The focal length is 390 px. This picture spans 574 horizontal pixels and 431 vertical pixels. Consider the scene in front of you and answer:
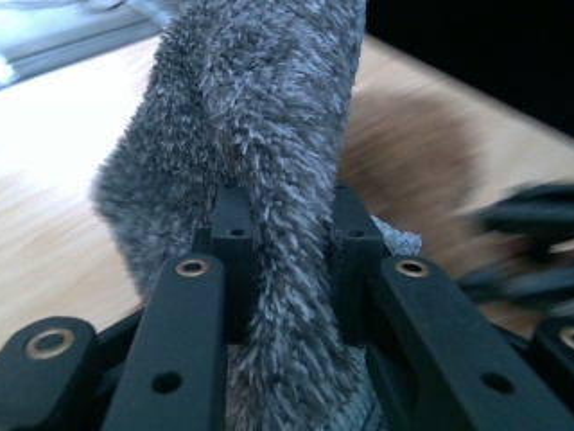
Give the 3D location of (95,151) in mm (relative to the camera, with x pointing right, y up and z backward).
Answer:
(-179, 60, -351)

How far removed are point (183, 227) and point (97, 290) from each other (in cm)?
18.4

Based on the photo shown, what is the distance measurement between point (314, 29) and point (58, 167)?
0.999ft

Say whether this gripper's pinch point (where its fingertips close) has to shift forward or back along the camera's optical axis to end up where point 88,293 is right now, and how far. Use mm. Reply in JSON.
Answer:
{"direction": "forward", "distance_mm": 156}

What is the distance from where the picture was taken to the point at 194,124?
0.410 ft

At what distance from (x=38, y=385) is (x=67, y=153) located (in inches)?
13.77

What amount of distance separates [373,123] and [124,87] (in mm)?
274

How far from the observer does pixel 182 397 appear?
48mm

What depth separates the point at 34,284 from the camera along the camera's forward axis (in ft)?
0.864

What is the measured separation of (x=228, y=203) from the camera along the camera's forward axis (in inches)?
3.70

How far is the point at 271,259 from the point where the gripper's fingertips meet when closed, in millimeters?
24

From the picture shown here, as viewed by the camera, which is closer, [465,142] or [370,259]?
[370,259]

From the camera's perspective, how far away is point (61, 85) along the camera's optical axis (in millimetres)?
407

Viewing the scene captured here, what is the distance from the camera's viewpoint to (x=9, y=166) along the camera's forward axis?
32.8 cm

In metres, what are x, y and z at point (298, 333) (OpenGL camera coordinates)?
(0.002, -0.025, -0.082)

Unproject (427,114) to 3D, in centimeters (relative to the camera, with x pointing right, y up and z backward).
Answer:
(15.5, 11.2, -44.4)

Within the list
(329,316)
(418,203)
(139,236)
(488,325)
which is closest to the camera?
(488,325)

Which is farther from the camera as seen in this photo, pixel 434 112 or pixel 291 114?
pixel 434 112

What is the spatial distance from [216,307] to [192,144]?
73mm

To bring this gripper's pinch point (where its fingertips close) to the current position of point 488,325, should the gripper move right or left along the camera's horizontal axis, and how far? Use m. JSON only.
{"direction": "right", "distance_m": 0.035}

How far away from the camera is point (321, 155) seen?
10.0 centimetres

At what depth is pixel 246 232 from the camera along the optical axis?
8.3 cm

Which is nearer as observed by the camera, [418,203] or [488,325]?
[488,325]

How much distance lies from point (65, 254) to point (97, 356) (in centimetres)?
26.0

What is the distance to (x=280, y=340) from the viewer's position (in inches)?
3.20

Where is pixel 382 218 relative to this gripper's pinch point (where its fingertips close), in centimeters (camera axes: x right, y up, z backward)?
(8.5, -0.7, -23.2)

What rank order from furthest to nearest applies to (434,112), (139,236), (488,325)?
(434,112) > (139,236) > (488,325)
